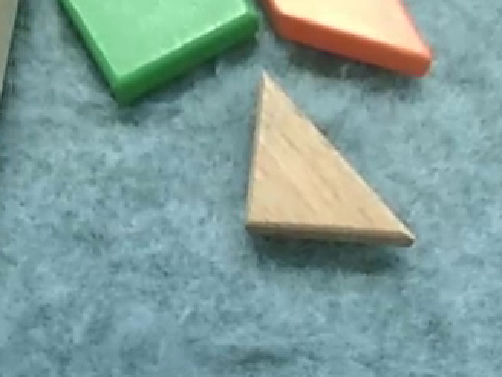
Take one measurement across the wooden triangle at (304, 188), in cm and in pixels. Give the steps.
Actual span ≈ 2.4 cm
Edge pixels: (257, 232), (342, 154)
Span in pixels = √((342 − 257)² + (232 − 154)²) = 115 px
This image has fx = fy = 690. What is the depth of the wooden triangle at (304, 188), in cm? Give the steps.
Distance = focal length × actual span / span in pixels = 690 × 2.4 / 115 = 14.4 cm
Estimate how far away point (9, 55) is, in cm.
16.2
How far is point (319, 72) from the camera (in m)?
0.16
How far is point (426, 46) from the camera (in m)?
0.15
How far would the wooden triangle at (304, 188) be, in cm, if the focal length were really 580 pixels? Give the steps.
Distance = focal length × actual span / span in pixels = 580 × 2.4 / 115 = 12.1 cm
